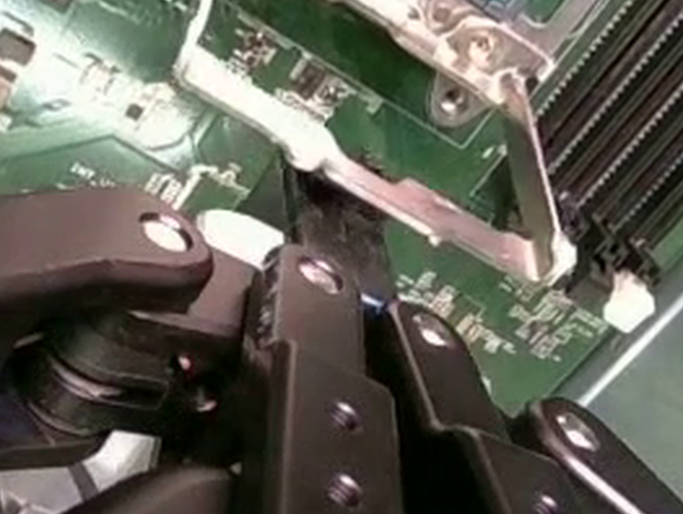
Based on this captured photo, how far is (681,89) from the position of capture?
0.666ft

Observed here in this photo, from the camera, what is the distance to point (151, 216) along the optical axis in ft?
0.39

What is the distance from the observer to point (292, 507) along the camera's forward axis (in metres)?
0.08

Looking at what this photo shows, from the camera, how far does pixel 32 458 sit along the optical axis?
105mm

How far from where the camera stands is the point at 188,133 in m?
0.20

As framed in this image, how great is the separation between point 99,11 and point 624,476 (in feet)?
0.41

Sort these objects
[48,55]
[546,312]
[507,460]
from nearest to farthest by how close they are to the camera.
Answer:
[507,460] < [48,55] < [546,312]

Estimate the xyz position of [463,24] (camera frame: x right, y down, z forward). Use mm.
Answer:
(22, -42, 189)

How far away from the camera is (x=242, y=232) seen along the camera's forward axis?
14.3cm

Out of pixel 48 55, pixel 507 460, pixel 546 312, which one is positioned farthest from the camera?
pixel 546 312

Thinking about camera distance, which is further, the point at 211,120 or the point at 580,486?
the point at 211,120

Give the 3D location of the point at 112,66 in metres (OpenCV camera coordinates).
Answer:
(-0.043, -0.036, 0.192)

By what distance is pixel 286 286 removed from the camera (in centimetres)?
12.2

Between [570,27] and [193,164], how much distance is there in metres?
0.08

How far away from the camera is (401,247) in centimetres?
21.7

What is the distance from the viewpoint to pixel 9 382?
10.6 centimetres

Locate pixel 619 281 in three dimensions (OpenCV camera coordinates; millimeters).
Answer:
(55, 5, 210)

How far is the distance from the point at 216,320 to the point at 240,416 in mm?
21

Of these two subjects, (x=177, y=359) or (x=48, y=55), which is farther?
(x=48, y=55)

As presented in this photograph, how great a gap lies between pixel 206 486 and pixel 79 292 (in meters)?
0.03

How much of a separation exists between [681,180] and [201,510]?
0.15 m

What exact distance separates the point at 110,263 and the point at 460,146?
0.12 metres
